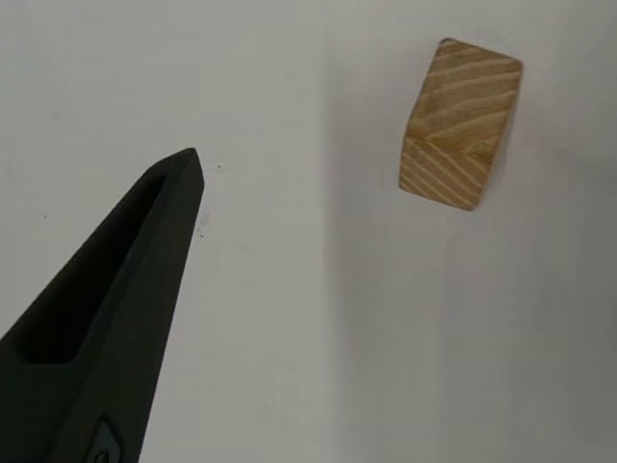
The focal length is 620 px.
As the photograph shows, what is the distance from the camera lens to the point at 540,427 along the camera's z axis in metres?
0.21

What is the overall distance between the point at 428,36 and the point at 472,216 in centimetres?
5.6

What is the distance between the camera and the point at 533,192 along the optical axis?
17.8 centimetres

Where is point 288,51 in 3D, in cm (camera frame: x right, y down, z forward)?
(-0.6, -5.5, 18.9)

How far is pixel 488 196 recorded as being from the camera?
0.18 m

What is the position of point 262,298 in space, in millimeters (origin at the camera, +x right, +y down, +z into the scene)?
(-15, 23, 224)

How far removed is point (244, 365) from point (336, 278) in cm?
5.4

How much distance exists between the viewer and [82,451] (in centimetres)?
7.6

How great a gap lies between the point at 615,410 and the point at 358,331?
0.09 meters

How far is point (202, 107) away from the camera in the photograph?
206 millimetres

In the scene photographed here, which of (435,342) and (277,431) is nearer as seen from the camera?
(435,342)

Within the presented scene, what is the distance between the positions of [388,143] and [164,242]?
0.10m

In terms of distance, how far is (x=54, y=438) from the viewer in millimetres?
70

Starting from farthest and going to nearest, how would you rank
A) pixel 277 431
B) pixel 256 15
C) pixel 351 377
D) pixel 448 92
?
pixel 277 431 → pixel 351 377 → pixel 256 15 → pixel 448 92

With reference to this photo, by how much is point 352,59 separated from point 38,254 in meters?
0.15

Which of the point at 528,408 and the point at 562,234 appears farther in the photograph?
the point at 528,408

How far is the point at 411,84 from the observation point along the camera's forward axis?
0.590 feet

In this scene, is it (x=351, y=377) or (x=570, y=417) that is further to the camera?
(x=351, y=377)

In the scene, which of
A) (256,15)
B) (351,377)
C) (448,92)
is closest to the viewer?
(448,92)

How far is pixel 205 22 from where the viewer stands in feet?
0.64

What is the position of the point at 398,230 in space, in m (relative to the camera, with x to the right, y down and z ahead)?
(0.029, 0.000, 0.198)

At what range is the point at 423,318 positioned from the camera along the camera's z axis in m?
0.21

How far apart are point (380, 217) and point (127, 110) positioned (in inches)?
3.65
